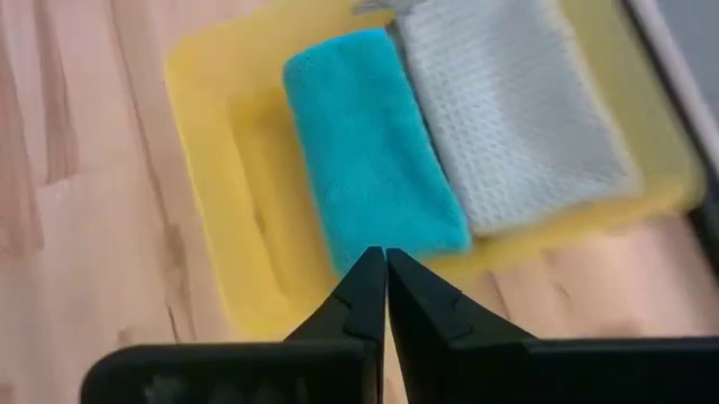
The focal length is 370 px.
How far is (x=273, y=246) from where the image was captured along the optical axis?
0.265 m

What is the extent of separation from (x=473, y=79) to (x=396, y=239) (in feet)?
0.386

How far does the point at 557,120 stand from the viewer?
0.223 m

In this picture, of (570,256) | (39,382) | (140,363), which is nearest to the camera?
(140,363)

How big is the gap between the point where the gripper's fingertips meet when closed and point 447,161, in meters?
0.137

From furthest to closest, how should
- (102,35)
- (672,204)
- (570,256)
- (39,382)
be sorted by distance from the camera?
(102,35) > (39,382) > (570,256) > (672,204)

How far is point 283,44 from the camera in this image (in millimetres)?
285

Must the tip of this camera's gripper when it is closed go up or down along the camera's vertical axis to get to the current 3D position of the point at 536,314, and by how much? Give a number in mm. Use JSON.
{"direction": "down", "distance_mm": 56}

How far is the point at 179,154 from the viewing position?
0.929ft

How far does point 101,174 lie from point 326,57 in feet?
0.666

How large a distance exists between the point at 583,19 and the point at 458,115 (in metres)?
0.094

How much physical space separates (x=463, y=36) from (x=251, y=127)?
0.542ft

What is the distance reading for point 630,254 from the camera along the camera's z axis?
0.237 meters

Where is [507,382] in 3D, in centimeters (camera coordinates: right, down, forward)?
(1.7, 2.1, 4.2)

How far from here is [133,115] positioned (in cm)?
29.2

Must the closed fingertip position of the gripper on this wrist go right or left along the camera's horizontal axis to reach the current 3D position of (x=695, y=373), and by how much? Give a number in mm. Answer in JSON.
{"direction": "right", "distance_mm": 22}

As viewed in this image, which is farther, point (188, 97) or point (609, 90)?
point (188, 97)

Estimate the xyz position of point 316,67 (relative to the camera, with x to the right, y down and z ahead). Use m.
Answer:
(-0.027, -0.089, 0.242)

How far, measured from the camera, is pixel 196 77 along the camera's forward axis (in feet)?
0.952

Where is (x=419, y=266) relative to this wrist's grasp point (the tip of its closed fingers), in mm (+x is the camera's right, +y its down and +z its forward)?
(5, -2, -17)

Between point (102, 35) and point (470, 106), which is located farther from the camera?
point (102, 35)

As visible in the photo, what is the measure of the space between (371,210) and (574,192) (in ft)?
0.398

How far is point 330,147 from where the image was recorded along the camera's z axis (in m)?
0.236

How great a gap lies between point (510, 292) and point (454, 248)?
0.062 meters

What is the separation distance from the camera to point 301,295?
0.258 meters

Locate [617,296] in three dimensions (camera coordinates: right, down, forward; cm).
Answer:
(16.9, 6.2, 23.5)
